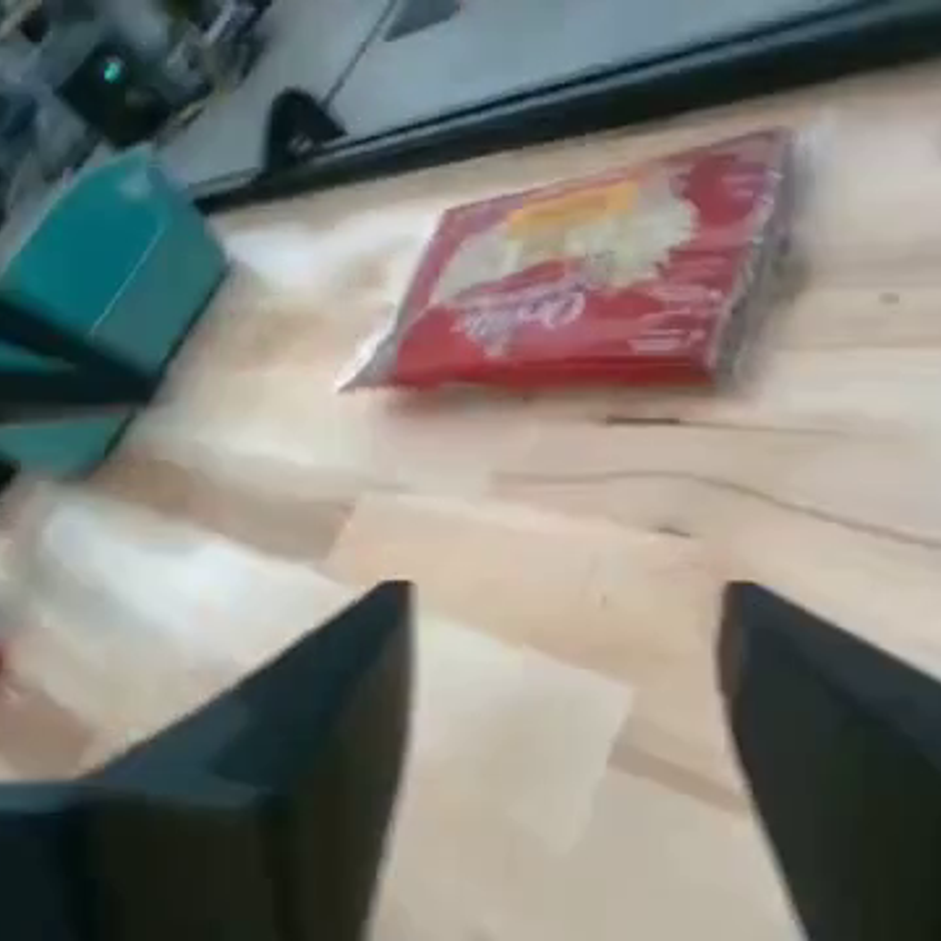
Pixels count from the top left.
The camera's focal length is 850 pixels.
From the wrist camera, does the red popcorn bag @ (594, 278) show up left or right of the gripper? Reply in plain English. The red popcorn bag? right.
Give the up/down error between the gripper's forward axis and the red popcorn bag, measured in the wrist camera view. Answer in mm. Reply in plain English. Moving 16 millimetres up aligns it.
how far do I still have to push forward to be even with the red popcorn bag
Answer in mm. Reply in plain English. About 205 millimetres.
